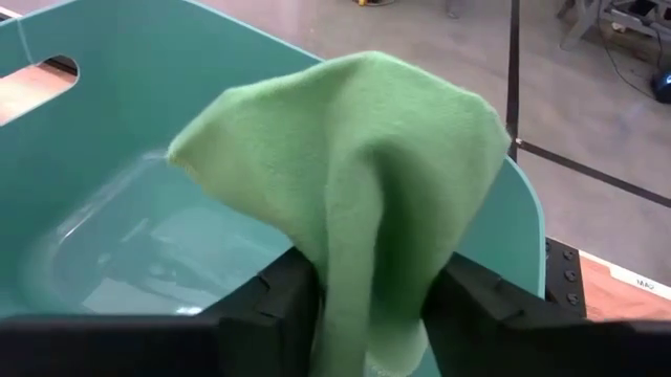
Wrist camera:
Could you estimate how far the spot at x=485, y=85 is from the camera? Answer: 210.9 cm
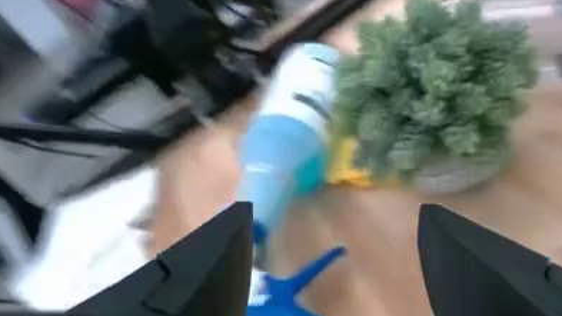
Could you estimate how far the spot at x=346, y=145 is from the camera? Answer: 46.8 cm
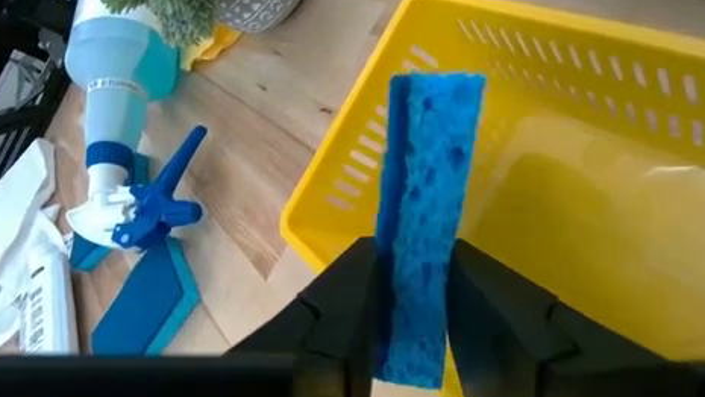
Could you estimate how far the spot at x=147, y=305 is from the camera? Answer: 34.6 cm
